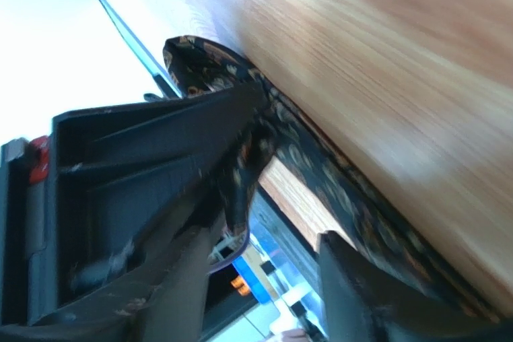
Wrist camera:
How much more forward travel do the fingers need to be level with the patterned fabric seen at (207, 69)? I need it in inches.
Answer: 2.7
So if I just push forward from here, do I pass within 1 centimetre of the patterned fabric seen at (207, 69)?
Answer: no
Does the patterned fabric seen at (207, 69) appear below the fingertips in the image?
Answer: no
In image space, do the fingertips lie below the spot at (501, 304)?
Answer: no
